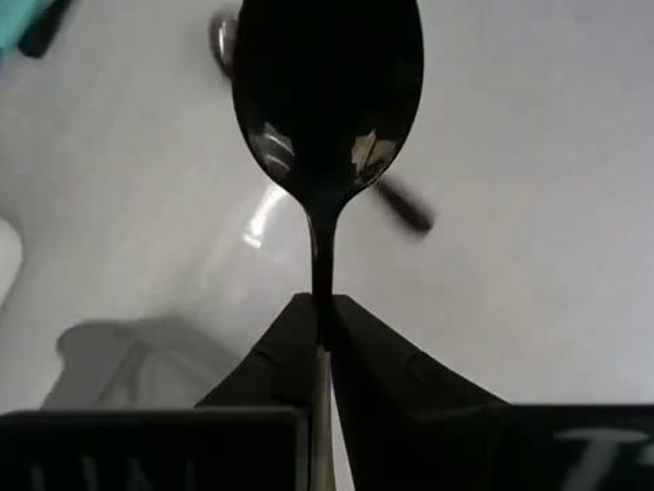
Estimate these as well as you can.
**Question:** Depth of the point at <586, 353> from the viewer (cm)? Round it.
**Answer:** 26 centimeters

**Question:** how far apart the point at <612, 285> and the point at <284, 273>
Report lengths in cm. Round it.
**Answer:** 19 centimeters

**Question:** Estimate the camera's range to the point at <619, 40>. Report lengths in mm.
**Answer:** 268 millimeters

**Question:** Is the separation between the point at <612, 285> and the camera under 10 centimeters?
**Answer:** No

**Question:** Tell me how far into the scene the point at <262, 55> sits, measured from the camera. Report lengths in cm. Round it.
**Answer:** 9 centimeters

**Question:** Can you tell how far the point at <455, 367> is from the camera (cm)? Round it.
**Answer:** 26 centimeters

